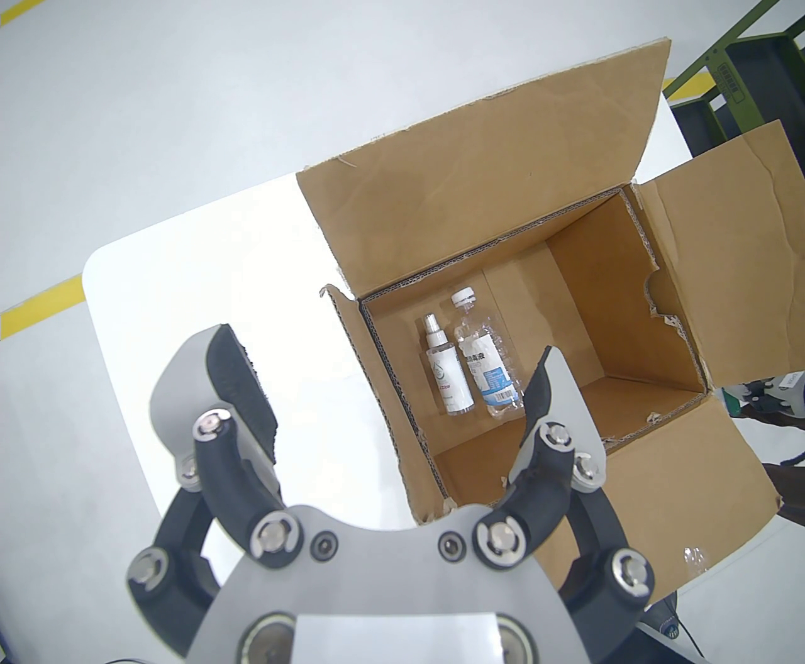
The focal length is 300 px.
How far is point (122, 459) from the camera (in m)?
1.03
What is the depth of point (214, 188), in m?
1.06
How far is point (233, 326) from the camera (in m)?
0.43
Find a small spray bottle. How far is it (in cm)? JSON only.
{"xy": [448, 371], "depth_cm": 39.9}
